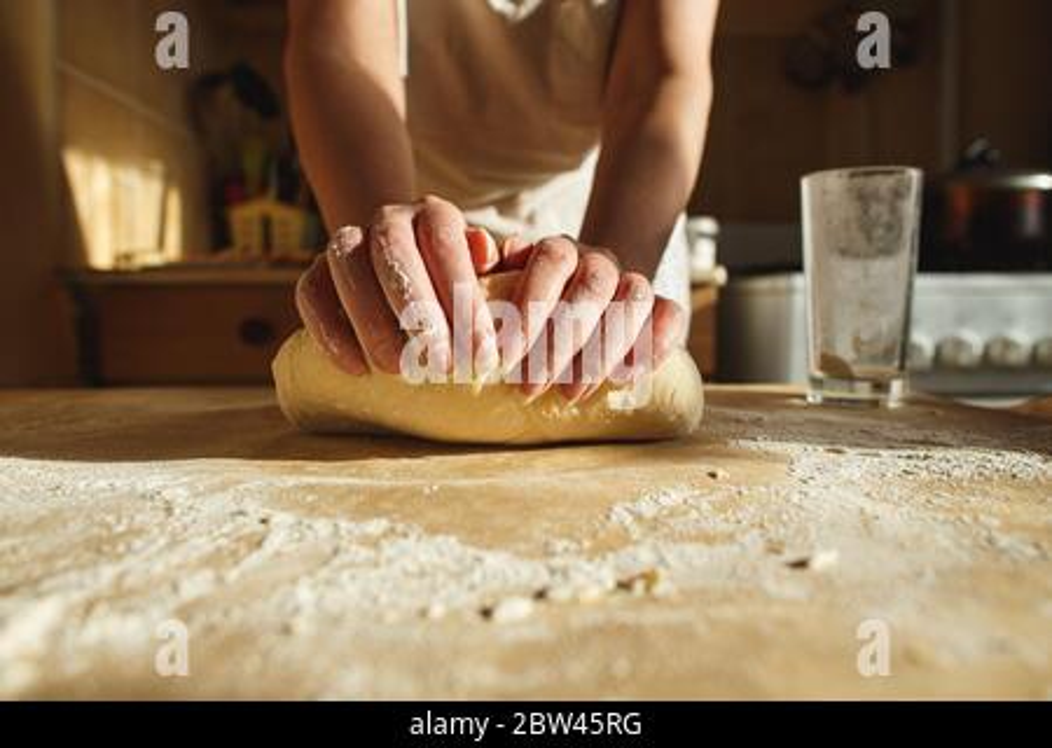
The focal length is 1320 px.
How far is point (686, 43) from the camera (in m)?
0.849
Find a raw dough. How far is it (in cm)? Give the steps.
Location: (480, 407)
Edges: (279, 393), (700, 417)
Span in pixels = sqrt((700 - 279)^2 + (417 - 393)^2) = 422 px
Real span ≈ 21.2 cm
Depth = focal length * real span / span in pixels = 1320 * 21.2 / 422 = 66.3 cm
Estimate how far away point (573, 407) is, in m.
0.652
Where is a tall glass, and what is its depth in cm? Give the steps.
Location: (861, 281)
Edges: (854, 403), (866, 169)
Span in pixels = sqrt((866 - 854)^2 + (403 - 169)^2) = 234 px
Real span ≈ 14.2 cm
Depth = focal length * real span / span in pixels = 1320 * 14.2 / 234 = 80.1 cm
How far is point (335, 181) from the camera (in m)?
0.743
